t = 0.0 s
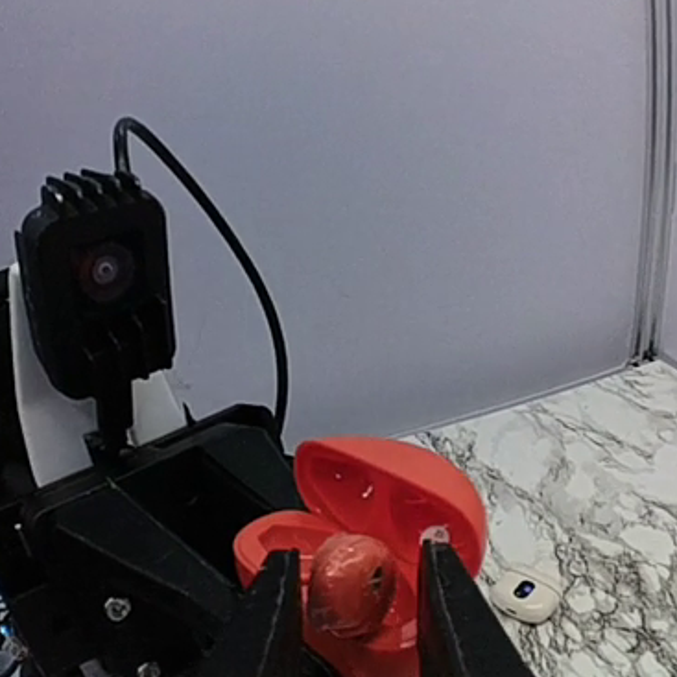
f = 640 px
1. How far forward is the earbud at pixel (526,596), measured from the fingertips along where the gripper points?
21.4 cm.
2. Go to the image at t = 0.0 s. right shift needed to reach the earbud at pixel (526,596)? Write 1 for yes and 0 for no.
1
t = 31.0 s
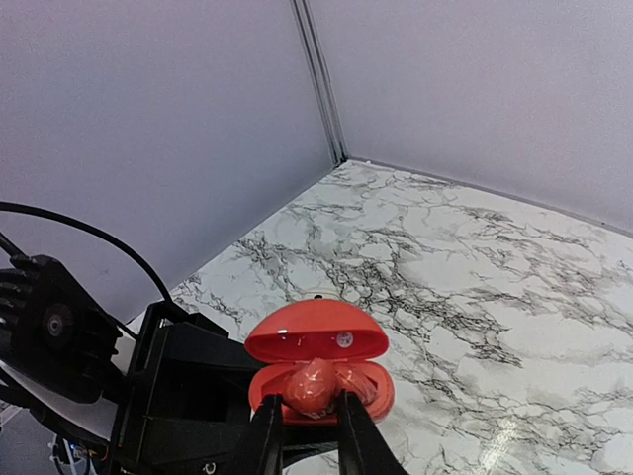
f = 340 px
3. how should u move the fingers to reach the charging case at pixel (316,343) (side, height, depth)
Right by 0.2 cm, then up by 0.8 cm, then forward by 2.0 cm.
